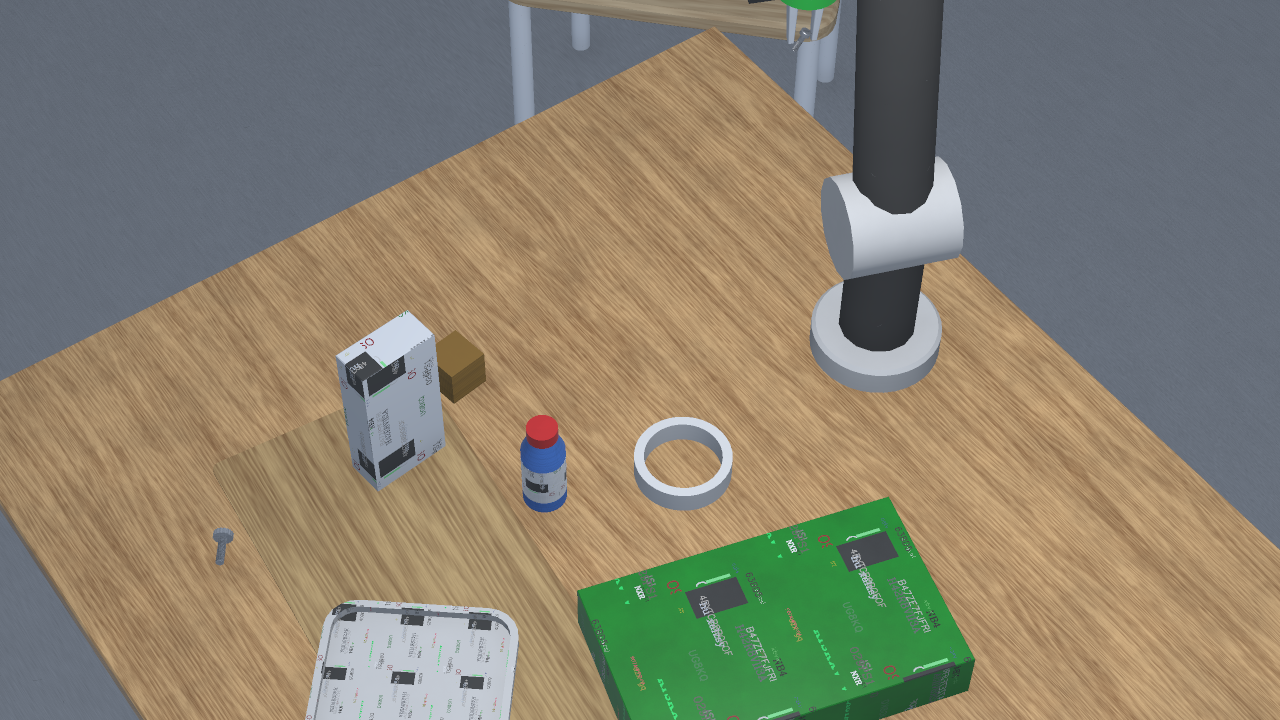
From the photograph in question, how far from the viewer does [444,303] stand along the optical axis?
2325mm

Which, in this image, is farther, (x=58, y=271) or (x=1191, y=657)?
(x=58, y=271)

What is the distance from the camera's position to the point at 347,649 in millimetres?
2057

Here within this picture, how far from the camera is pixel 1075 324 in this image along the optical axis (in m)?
3.149

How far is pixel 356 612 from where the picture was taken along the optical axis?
2082mm

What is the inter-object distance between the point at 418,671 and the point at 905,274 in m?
0.592

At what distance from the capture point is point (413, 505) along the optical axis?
2.162m

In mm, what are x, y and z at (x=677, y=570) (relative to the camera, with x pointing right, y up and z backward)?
(34, -191, -2052)

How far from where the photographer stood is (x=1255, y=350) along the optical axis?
312.1 cm

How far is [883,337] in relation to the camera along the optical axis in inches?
87.67

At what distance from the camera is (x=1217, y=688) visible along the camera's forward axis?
2044 millimetres

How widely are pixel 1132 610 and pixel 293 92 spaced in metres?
1.774

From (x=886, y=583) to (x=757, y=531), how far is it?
0.157 m

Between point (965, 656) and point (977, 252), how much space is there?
1.318 m

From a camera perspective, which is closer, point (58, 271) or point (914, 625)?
point (914, 625)

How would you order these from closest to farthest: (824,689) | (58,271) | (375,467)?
(824,689), (375,467), (58,271)

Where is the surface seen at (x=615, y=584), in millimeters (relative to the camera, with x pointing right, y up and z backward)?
(-22, -203, -2042)
